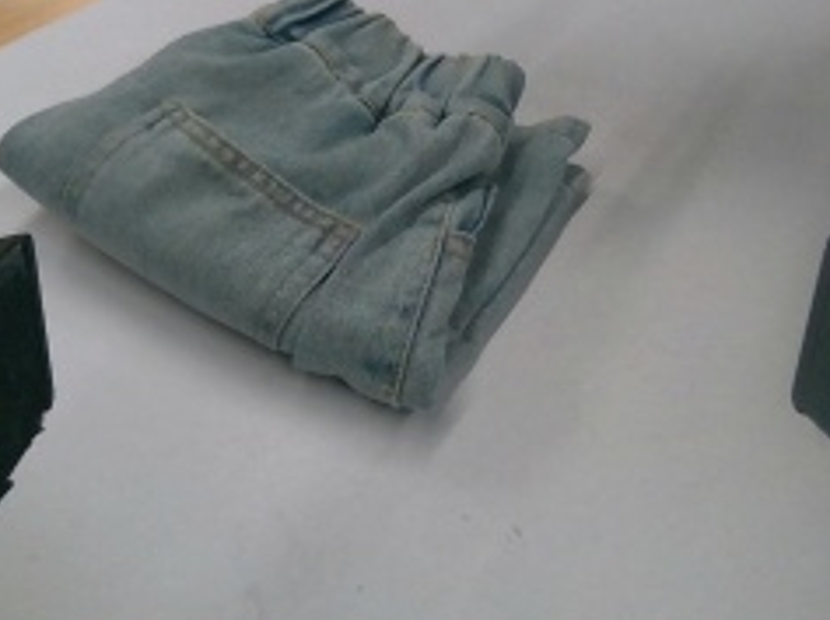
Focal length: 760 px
Does the shorts at (299, 211) surpass 40 cm in width? True or false?
False
Compute the depth of the shorts at (299, 211) in camera coordinates. Give it in cm.
26.7
